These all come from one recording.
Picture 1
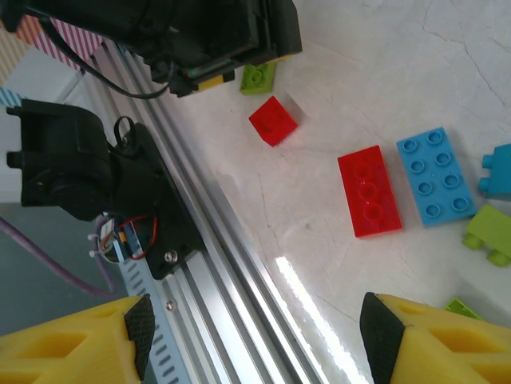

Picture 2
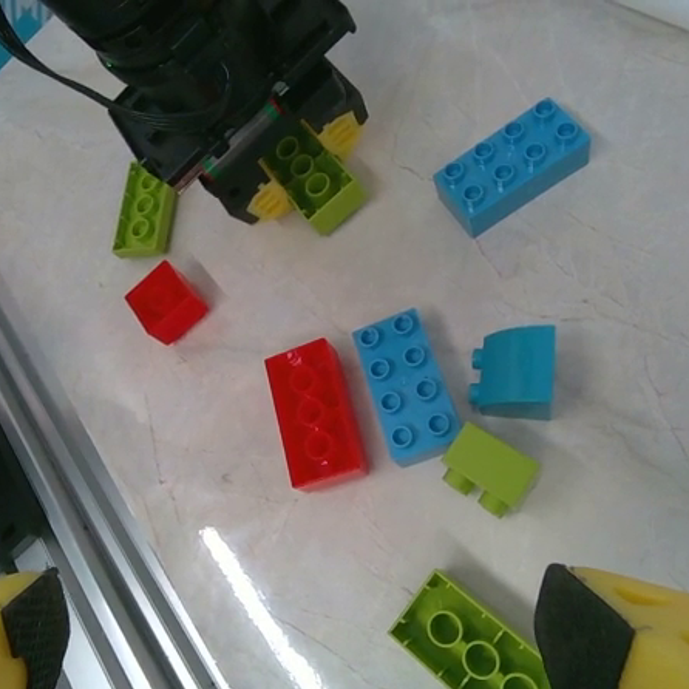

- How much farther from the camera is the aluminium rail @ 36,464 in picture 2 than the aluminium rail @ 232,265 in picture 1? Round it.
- 2 inches
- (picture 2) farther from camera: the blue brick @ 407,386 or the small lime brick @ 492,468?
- the blue brick
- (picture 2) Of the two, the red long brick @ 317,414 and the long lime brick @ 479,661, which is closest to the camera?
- the long lime brick
